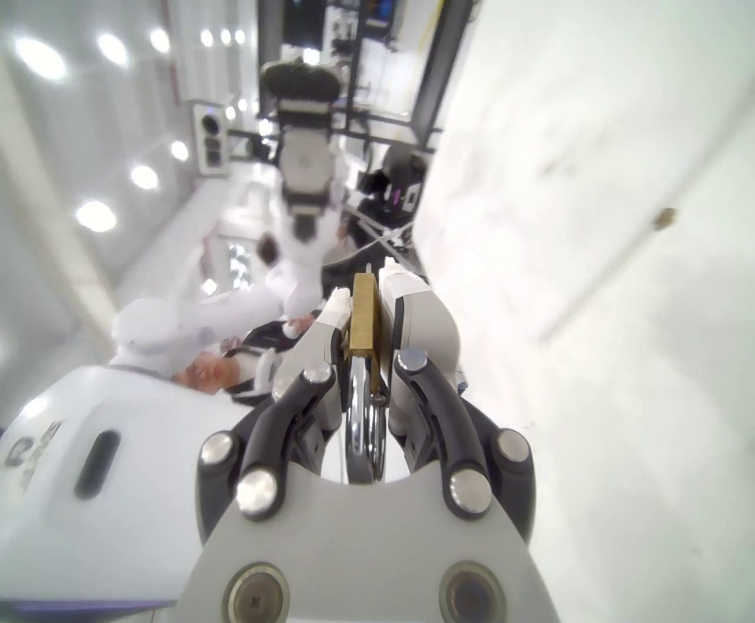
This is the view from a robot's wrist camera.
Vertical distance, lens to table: 0.188 m
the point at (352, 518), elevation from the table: 0.179 m
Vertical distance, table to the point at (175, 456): 0.335 m
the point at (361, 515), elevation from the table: 0.177 m
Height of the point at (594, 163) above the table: 0.000 m
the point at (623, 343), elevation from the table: 0.000 m
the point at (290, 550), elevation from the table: 0.190 m
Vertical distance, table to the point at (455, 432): 0.155 m
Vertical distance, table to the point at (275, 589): 0.192 m
